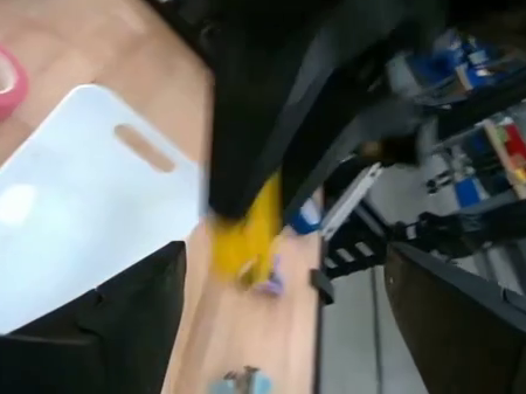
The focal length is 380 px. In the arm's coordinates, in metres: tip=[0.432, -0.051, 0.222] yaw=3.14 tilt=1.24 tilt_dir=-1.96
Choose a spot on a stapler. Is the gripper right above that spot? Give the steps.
Stapler: at (246, 227)
Going straight down, the gripper lands at: (264, 262)
Offset right in the picture ≈ -0.009 m
Offset up in the picture ≈ 0.007 m
Picture right, in the arm's axes = (cos(yaw), sin(yaw)) = (cos(3.14), sin(3.14)) = (-1.000, 0.002)
Picture up, in the arm's axes = (-sin(yaw), cos(yaw)) = (-0.002, -1.000)
Move = offset right · picture right + offset up · picture up = -0.009 · (-1.000, 0.002) + 0.007 · (-0.002, -1.000) = (0.009, -0.007) m
Goal = tip + move = (0.432, -0.051) + (0.009, -0.007) = (0.441, -0.058) m
Length of the move = √(0.009² + (-0.007)²) = 0.011 m
Lined up (within 0.02 m)? 0.011 < 0.02, so yes
